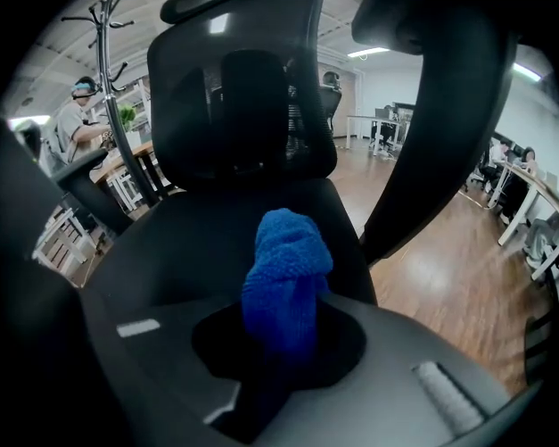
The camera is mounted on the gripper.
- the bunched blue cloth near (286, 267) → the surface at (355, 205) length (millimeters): 1258
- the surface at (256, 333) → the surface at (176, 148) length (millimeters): 393
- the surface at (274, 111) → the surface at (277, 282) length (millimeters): 267
